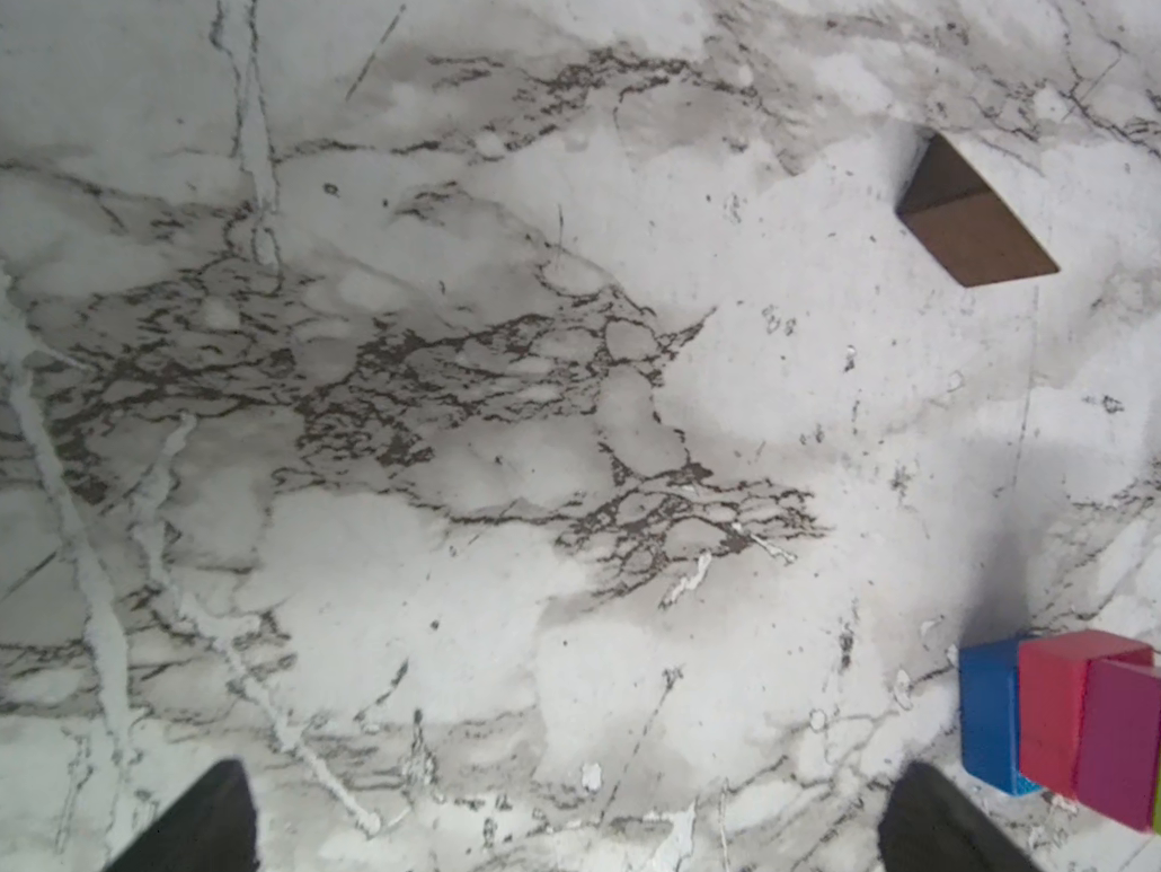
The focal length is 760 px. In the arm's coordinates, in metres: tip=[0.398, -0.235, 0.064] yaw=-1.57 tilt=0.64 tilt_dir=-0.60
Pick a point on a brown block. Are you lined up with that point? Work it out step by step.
Brown block: at (954, 212)
Where the gripper would land if it went straight down: (444, 669)
Error right in the image ≈ 0.119 m
Error up in the image ≈ 0.091 m
Image right, in the arm's axes = (cos(yaw), sin(yaw)) = (cos(-1.57), sin(-1.57)) = (0.001, -1.000)
Image up, in the arm's axes = (-sin(yaw), cos(yaw)) = (1.000, 0.001)
Move = error right * image right + error up * image up = 0.119 * (0.001, -1.000) + 0.091 * (1.000, 0.001) = (0.091, -0.119) m
New position = tip + move = (0.398, -0.235) + (0.091, -0.119) = (0.489, -0.354) m
Distance to move = sqrt(0.091^2 + (-0.119)^2) = 0.150 m
Lined up (within 0.02 m)? 0.150 >= 0.02, so no
